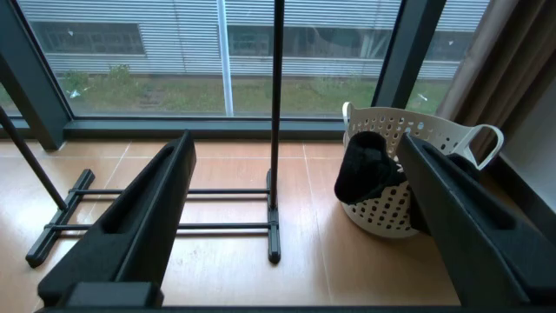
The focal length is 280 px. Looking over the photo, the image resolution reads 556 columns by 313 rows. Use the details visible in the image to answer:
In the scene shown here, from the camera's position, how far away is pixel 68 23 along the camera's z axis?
3.525 ft

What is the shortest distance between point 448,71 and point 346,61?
468 millimetres

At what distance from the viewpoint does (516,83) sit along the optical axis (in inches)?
37.64

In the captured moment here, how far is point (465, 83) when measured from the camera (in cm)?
100.2

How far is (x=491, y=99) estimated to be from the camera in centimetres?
101.5

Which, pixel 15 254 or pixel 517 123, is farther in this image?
pixel 517 123

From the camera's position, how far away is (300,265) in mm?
886

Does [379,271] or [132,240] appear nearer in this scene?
[132,240]

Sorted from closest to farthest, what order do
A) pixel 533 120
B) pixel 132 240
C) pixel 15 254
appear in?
pixel 132 240 < pixel 15 254 < pixel 533 120

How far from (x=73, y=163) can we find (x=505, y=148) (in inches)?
71.02

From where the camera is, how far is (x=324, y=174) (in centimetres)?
120.9

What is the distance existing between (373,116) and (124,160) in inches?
40.10

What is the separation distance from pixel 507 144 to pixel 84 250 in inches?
58.73

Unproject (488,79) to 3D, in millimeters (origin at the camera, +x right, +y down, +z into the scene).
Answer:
(733, -273, 975)

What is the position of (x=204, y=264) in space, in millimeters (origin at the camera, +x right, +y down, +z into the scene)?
(-224, 327, 867)

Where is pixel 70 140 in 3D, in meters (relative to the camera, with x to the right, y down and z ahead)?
(-0.937, -0.081, 1.269)

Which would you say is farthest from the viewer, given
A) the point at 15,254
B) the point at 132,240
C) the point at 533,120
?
the point at 533,120

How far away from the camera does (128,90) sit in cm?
126.8

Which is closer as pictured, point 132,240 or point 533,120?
point 132,240

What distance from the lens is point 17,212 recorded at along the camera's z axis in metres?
0.960

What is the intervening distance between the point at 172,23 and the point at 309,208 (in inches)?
35.09

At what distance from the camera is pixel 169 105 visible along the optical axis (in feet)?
4.364

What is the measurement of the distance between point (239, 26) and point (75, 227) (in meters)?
0.922
